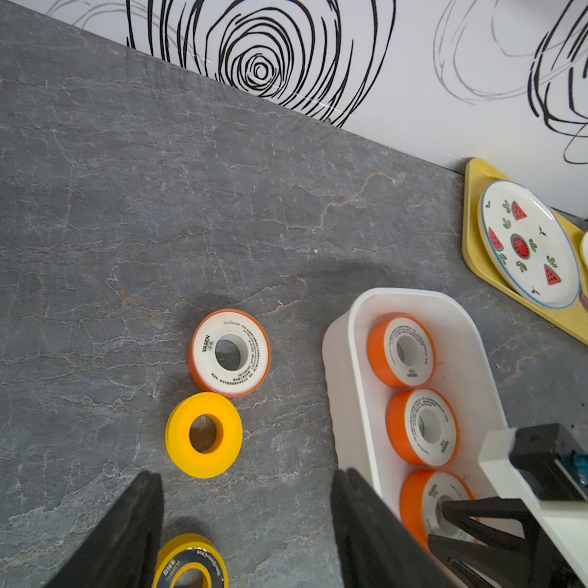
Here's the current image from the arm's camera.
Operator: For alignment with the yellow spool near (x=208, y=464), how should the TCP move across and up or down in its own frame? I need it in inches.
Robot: Shift 1.1 in to the left and 5.0 in down.
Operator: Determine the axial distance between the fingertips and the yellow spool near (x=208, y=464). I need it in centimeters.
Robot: It's 10.5 cm.
